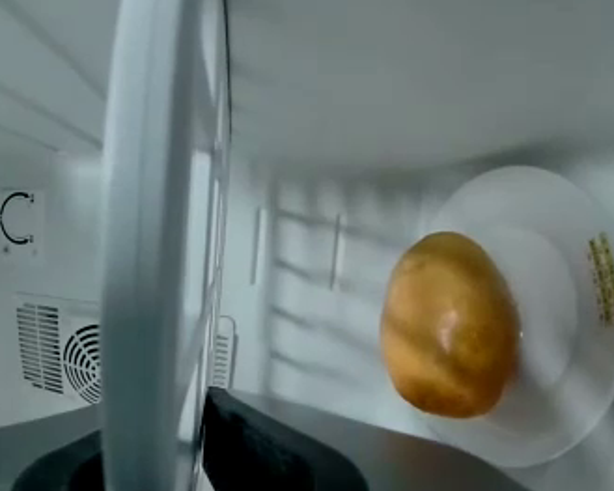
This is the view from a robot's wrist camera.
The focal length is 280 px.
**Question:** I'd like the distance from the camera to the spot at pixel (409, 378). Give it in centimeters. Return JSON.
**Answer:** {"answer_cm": 13.7}

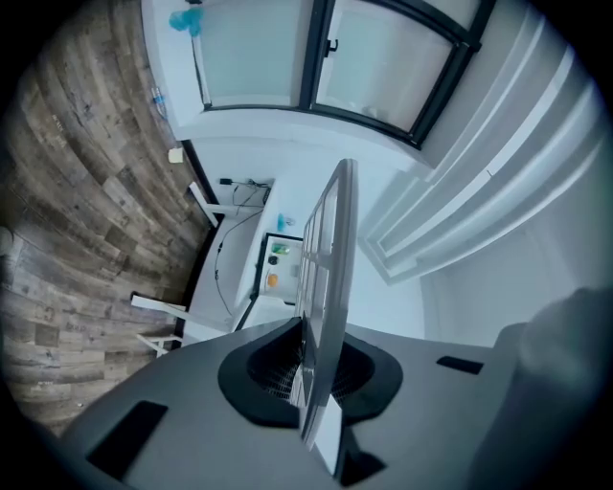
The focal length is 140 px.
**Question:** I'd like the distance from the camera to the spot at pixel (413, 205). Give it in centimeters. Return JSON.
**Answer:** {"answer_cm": 103.7}

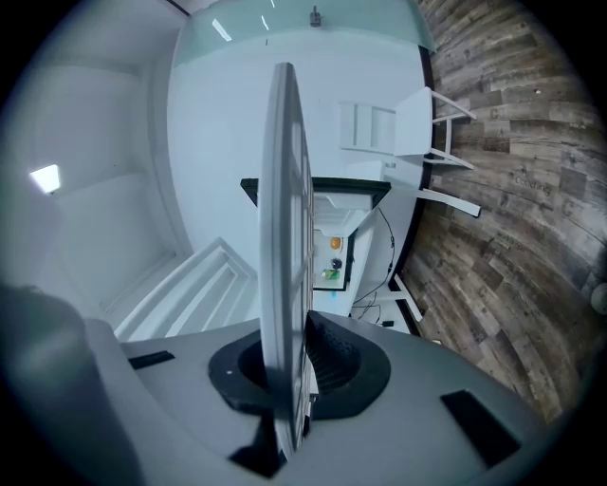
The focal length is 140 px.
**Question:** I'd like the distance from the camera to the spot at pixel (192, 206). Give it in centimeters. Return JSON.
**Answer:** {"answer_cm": 126.9}

